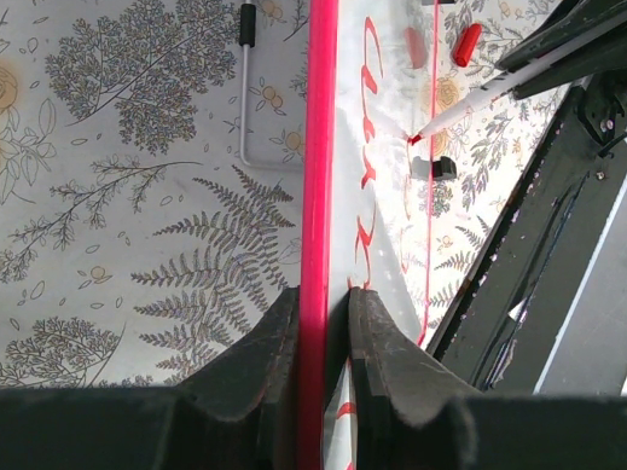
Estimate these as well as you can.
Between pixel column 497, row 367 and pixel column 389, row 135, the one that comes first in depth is pixel column 389, row 135.
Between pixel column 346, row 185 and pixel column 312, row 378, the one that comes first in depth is pixel column 312, row 378.
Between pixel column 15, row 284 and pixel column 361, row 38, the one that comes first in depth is pixel column 361, row 38.
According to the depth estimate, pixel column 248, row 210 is 353 millimeters from the camera.
